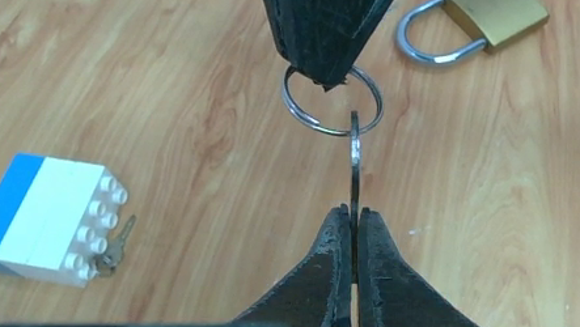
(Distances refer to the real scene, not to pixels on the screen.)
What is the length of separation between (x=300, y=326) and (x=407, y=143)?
0.945ft

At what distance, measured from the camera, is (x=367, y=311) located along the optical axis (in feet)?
0.271

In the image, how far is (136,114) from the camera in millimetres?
398

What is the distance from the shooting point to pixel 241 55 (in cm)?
41.0

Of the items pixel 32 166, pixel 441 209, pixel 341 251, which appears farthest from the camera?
pixel 32 166

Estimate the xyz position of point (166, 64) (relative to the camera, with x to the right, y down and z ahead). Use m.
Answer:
(-0.086, -0.070, 0.416)

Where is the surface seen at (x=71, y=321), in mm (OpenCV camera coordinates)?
(-120, 87, 331)

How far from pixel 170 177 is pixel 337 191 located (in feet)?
0.347

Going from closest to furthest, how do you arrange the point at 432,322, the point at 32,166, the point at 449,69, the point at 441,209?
1. the point at 432,322
2. the point at 441,209
3. the point at 32,166
4. the point at 449,69

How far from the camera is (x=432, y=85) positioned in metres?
0.372

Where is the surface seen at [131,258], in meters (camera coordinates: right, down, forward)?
(-0.091, 0.055, 0.345)

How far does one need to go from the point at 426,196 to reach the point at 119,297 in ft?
0.607

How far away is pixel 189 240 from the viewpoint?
34.4 centimetres

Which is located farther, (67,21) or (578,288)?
(67,21)

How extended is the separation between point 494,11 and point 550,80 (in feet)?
0.204

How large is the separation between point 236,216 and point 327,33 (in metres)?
0.243

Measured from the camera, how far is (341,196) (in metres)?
0.342

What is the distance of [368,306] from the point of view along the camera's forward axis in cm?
8.5

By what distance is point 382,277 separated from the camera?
0.096 m

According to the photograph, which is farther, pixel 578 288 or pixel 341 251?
pixel 578 288

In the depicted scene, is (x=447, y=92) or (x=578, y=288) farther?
(x=447, y=92)

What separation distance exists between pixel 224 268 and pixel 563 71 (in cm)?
25.5

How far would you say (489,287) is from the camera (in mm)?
301
